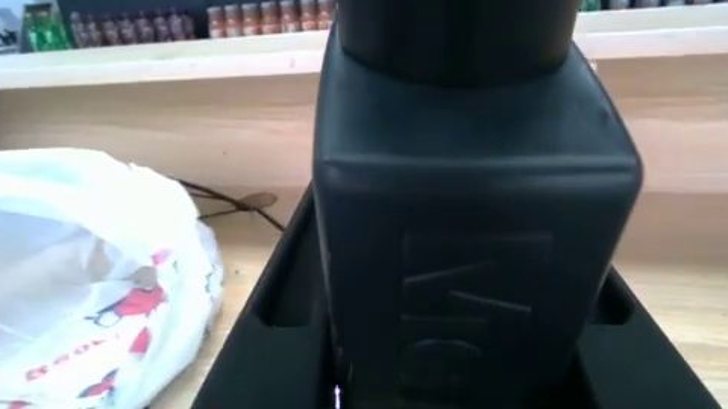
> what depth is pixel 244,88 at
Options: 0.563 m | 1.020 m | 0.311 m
0.563 m
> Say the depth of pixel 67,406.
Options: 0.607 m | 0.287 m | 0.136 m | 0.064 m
0.287 m
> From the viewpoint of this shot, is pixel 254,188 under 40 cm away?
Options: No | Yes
No
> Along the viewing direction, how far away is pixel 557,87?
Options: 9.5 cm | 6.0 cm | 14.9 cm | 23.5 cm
6.0 cm
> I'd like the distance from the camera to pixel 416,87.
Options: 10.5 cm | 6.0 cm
6.0 cm
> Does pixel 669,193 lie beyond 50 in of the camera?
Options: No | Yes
No
